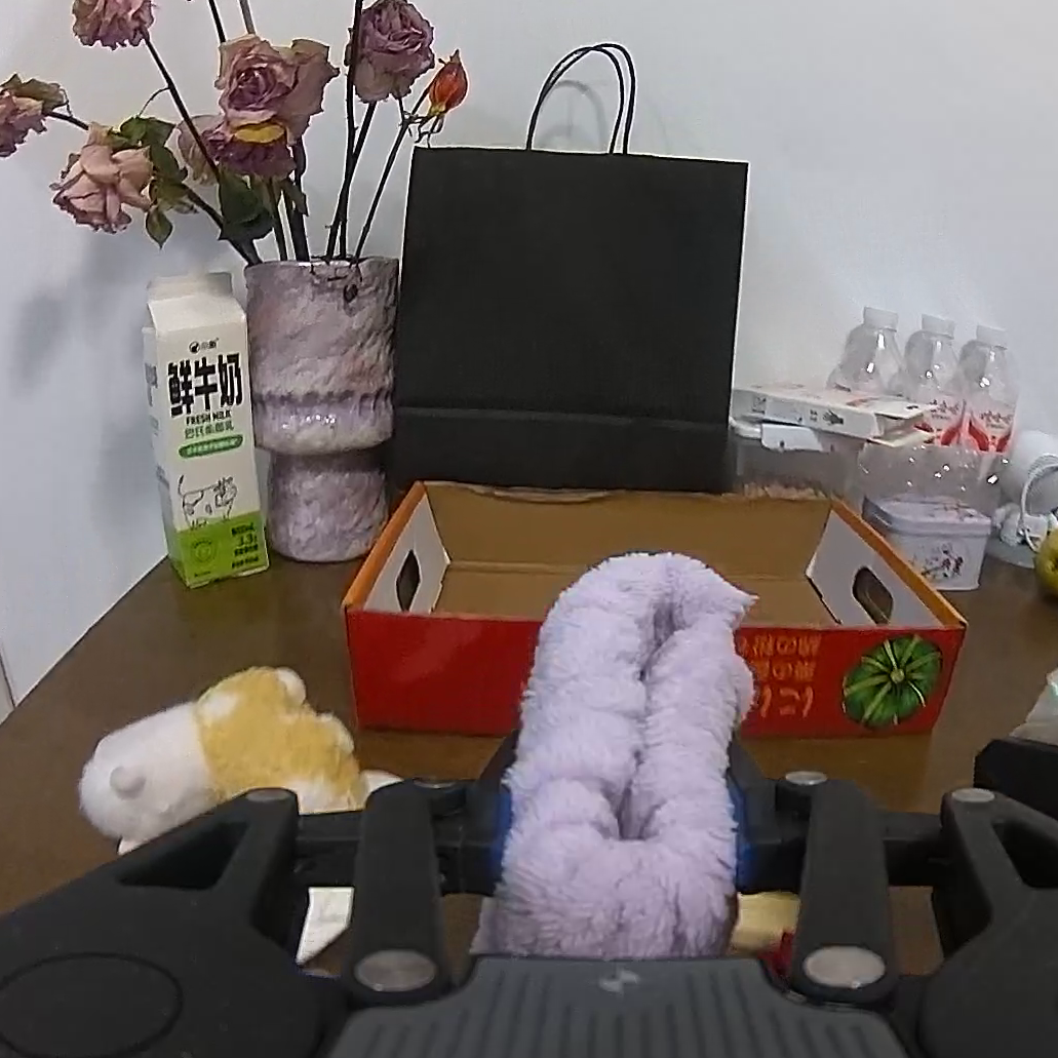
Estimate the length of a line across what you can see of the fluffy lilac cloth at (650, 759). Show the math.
True span ≈ 3.4 cm
Endpoints: (515, 748), (729, 766)
Span in the image = √((729 − 515)² + (766 − 748)²) = 215 px
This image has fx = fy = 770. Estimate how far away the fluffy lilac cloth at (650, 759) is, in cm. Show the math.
Distance from the camera = focal length × true span / span in the image = 770 × 3.4 / 215 = 12.2 cm
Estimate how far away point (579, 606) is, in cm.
14.4
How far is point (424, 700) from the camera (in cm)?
37.4
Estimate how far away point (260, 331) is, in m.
0.508
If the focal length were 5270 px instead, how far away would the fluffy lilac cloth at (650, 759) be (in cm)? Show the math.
Distance from the camera = focal length × true span / span in the image = 5270 × 3.4 / 215 = 83.3 cm
